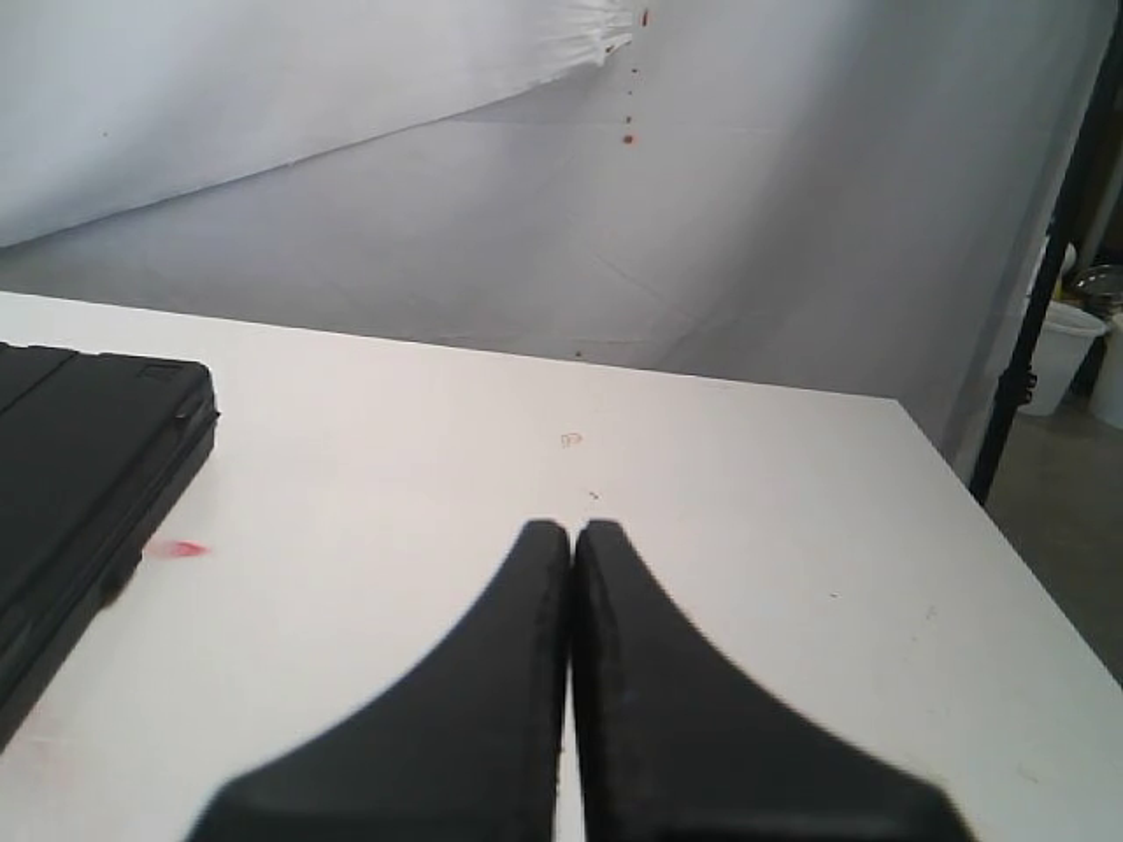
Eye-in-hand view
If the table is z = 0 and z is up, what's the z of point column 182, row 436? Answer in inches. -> 2.3 inches.
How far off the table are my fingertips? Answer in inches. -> 8.1 inches.
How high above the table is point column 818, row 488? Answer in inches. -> 0.0 inches.
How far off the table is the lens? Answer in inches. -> 11.3 inches.
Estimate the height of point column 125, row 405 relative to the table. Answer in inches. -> 2.4 inches.
